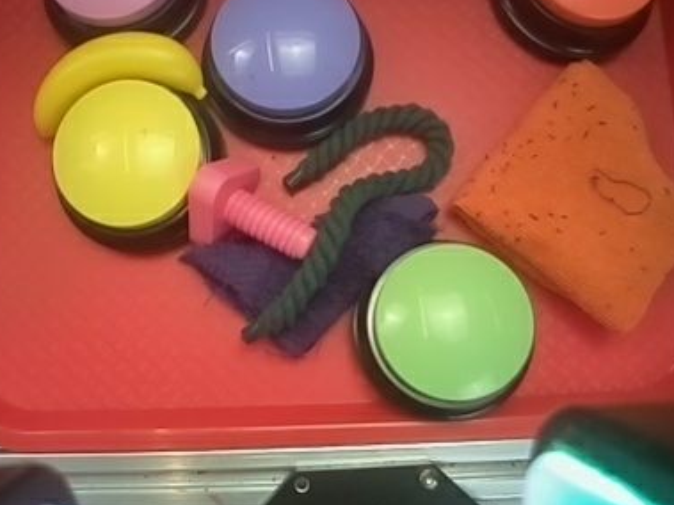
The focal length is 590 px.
Query: Someone behind the camera has a finger on the green-domed button at (452, 324). Should I tell them to slide it left or right to reach the curved yellow plastic banana?
[A] left
[B] right
Result: A
Query: If a scanner moves across this frame left to right, which of the curved yellow plastic banana or the green-domed button at (452, 324) gets scanned earlier?
[A] the curved yellow plastic banana
[B] the green-domed button
Result: A
Query: If the gripper ignored the item closer to the image's bottom edge, which of the green-domed button at (452, 324) or the curved yellow plastic banana would it pick?
[A] the green-domed button
[B] the curved yellow plastic banana
Result: B
